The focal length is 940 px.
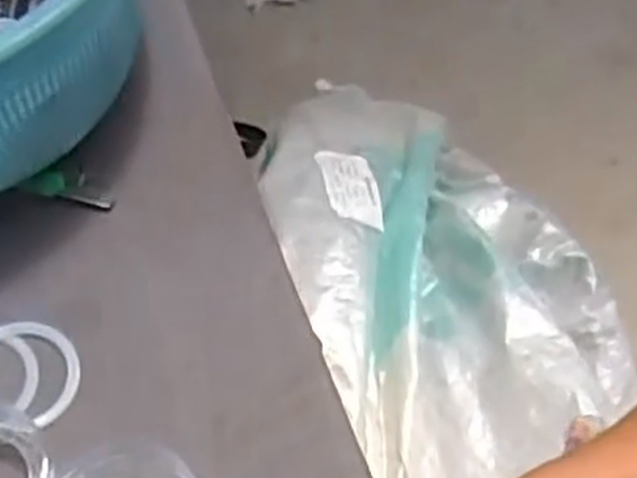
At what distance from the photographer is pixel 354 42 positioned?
1.468m

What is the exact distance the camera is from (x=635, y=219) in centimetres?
127.0

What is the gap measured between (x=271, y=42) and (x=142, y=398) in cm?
110.6

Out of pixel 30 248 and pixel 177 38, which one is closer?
pixel 30 248

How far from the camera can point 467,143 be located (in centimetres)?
132.1

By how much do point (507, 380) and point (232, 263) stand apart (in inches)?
17.08

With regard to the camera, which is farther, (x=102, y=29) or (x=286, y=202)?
(x=286, y=202)

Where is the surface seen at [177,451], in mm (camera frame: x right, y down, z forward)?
(-63, 96, 429)

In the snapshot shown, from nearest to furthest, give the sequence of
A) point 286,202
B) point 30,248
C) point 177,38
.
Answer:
1. point 30,248
2. point 177,38
3. point 286,202

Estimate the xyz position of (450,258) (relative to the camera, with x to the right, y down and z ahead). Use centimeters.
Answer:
(13.5, 2.0, 95.7)

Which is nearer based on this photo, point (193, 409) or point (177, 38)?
point (193, 409)

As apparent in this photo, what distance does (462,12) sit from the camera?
146.5cm

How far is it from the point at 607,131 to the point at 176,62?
92.5 cm

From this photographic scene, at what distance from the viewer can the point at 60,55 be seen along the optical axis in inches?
17.77

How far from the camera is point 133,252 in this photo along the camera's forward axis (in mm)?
497

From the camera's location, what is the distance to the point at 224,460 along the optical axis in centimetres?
43.0

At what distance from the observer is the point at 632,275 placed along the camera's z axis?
48.00 inches

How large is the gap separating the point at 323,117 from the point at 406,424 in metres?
0.374

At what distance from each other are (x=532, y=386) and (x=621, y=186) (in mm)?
552

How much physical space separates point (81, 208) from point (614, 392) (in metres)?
0.753

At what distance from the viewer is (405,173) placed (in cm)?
99.0

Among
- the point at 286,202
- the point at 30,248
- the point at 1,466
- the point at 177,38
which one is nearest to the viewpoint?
the point at 1,466

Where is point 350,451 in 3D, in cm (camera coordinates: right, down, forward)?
(1.5, 9.8, 43.1)
